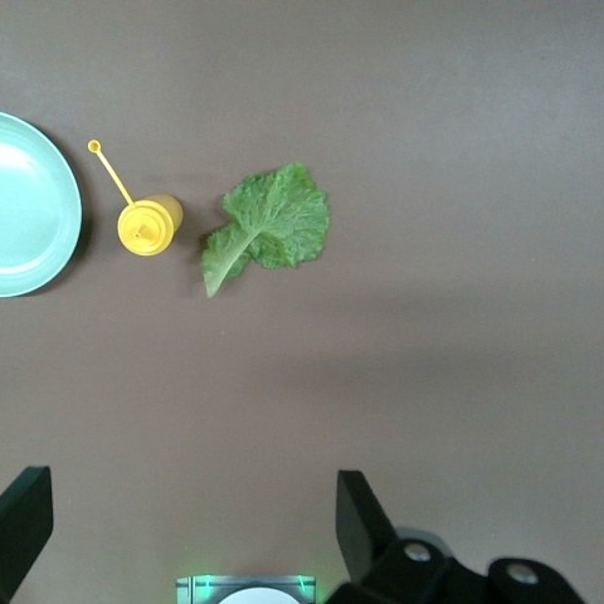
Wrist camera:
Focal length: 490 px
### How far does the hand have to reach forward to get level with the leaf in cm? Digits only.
38.4

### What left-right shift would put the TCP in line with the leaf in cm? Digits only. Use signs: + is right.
6.4

